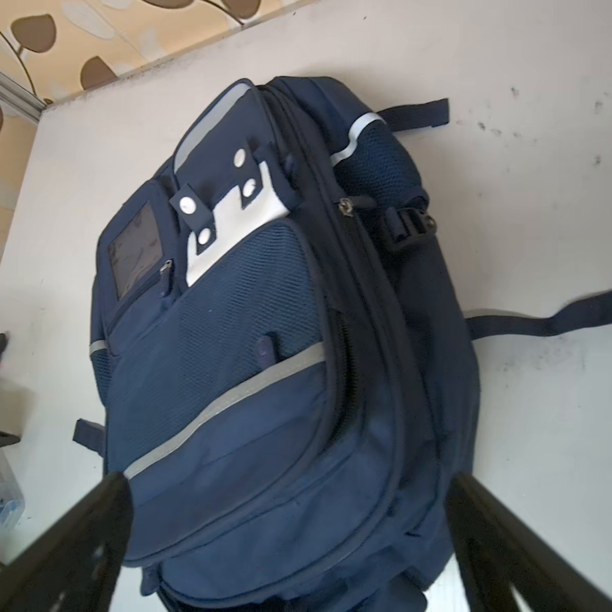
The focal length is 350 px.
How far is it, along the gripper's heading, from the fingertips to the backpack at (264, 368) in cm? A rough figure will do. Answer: 10
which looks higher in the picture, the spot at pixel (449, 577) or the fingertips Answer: the fingertips
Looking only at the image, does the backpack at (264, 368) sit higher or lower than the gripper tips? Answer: higher
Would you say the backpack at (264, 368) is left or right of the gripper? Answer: left
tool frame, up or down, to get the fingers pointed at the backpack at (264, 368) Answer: down
